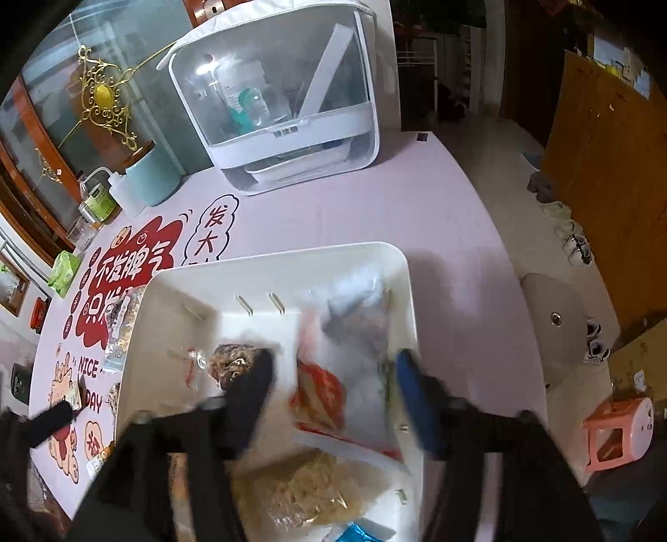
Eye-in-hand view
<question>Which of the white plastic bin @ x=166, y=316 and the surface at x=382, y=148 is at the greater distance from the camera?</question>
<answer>the surface at x=382, y=148</answer>
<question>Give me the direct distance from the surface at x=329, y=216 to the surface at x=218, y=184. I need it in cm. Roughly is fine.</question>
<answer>28 centimetres</answer>
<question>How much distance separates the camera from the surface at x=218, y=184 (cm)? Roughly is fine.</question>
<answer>44 centimetres</answer>
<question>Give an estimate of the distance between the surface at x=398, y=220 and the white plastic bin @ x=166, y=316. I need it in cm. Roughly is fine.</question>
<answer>29 centimetres</answer>
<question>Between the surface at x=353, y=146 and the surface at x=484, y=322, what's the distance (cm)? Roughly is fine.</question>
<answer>30 centimetres</answer>
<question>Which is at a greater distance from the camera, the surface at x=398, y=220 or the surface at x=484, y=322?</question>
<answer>the surface at x=398, y=220</answer>
